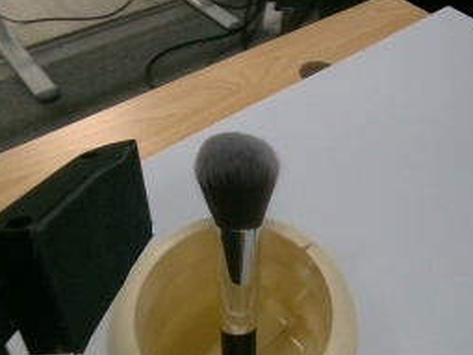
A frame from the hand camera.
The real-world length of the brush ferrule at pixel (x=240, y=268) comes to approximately 43 mm.
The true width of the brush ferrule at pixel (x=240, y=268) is 17 mm.
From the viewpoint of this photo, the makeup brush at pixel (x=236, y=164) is 156 mm away.
